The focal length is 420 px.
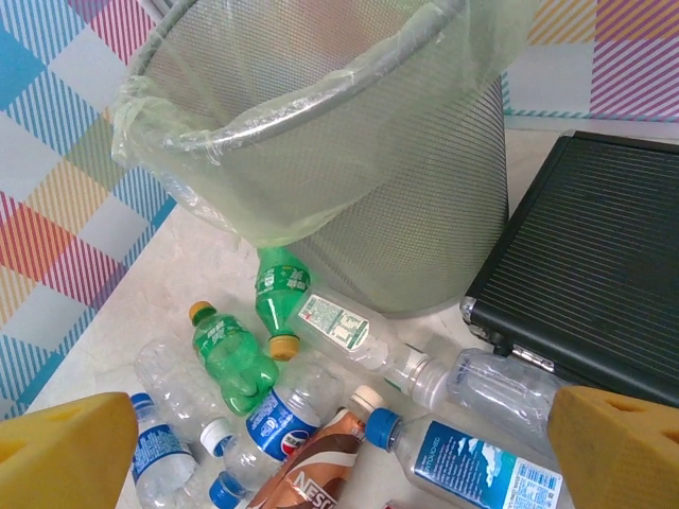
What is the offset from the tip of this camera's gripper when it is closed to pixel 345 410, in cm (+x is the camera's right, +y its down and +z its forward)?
(0.8, 10.0, 27.1)

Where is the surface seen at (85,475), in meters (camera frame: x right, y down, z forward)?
(-0.046, 0.041, 0.076)

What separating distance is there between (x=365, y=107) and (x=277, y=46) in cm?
24.7

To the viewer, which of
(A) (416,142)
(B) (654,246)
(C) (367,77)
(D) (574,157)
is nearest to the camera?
(C) (367,77)

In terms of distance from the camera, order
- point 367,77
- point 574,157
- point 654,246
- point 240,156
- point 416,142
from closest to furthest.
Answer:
point 367,77
point 240,156
point 416,142
point 654,246
point 574,157

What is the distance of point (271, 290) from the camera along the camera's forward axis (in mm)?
441

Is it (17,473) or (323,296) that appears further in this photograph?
(323,296)

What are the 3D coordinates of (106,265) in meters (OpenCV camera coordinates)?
(-0.390, 0.016, 0.708)

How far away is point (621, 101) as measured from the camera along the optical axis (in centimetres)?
43.8

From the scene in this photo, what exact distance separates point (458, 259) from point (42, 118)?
0.604 meters

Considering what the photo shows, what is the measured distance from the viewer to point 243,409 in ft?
1.324

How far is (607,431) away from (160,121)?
0.850 feet

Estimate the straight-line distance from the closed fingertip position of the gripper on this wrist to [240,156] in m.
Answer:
0.148

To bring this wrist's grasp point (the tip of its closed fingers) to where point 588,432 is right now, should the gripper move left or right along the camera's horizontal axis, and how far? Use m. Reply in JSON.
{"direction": "right", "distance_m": 0.048}

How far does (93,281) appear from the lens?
0.697m

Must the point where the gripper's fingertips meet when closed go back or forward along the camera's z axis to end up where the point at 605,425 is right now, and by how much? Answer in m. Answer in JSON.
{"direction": "back", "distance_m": 0.018}

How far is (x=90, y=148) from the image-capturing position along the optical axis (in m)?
0.644

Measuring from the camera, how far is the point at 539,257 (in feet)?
1.086

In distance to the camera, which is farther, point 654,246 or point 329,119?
point 654,246

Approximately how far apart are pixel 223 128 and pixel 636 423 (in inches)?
7.48

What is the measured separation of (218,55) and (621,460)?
39.3 centimetres

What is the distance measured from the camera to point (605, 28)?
38.7cm

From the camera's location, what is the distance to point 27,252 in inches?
24.02

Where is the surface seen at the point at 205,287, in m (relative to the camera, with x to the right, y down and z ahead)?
(-0.179, 0.044, 0.578)

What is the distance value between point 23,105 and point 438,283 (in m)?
0.602

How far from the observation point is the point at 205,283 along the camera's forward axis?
22.90 inches

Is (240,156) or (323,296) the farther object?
(323,296)
